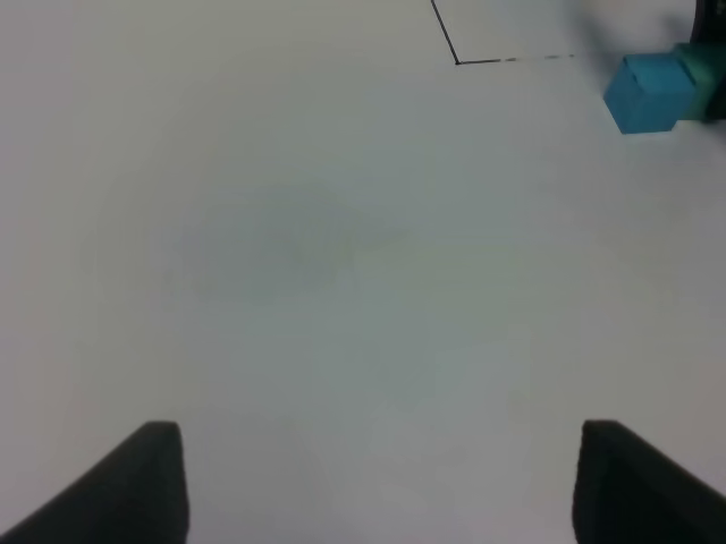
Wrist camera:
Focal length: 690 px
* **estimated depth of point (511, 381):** 0.358m.
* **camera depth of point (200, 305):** 0.372m.
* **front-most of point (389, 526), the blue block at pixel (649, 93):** Point (389, 526).
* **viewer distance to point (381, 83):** 0.498m.
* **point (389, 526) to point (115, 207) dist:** 0.242m.
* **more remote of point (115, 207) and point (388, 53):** Point (388, 53).
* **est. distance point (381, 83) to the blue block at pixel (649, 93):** 0.180m.
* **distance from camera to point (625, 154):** 0.470m.
